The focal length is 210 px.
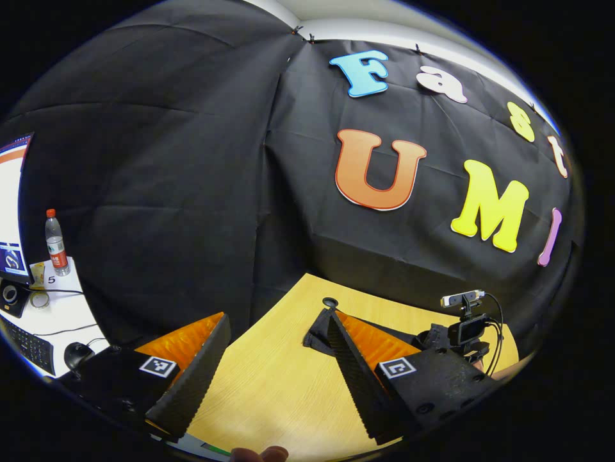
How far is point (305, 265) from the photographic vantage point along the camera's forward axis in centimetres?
84.1

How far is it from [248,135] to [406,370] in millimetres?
778

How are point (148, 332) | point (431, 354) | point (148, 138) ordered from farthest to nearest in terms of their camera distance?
1. point (148, 332)
2. point (148, 138)
3. point (431, 354)

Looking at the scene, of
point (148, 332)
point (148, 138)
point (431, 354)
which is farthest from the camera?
point (148, 332)

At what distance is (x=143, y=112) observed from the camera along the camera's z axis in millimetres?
346

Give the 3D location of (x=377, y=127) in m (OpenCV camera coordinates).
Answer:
(0.268, -0.429, 0.636)

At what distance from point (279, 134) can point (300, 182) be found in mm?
227

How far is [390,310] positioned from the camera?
0.64 m

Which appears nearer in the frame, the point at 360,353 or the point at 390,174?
the point at 360,353

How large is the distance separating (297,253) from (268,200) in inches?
10.57

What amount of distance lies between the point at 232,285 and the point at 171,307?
27.6 centimetres

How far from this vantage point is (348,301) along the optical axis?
665 millimetres

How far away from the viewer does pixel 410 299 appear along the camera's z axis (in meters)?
0.67

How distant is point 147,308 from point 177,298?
13.3 cm

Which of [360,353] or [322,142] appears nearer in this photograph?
[360,353]

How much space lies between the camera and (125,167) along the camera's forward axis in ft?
1.22

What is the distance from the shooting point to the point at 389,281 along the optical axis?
2.256 feet

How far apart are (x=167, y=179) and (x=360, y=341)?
0.63 metres

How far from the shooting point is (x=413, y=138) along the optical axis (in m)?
0.60

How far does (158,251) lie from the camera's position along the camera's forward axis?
1.707 feet

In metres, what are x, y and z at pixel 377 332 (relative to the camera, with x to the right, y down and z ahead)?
(0.046, 0.071, 0.110)

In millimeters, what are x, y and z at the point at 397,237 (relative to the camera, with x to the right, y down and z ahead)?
(312, 25, 660)
